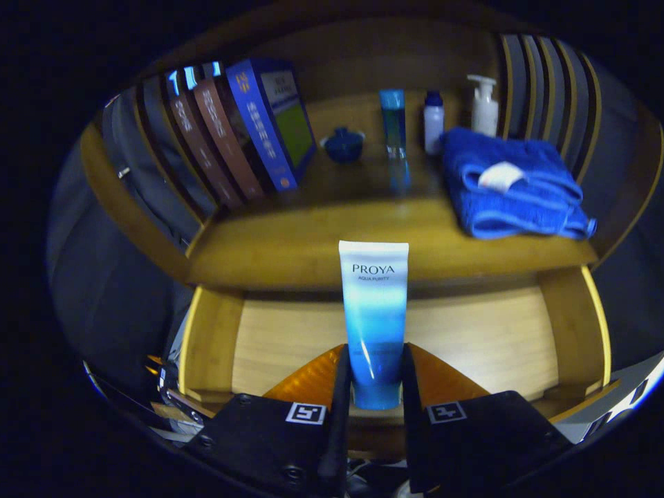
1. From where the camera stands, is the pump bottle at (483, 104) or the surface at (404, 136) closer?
pump bottle at (483, 104)
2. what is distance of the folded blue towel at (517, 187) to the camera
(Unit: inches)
6.3
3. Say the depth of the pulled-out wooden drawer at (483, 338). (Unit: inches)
9.0
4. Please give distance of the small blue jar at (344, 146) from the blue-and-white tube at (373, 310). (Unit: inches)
11.7
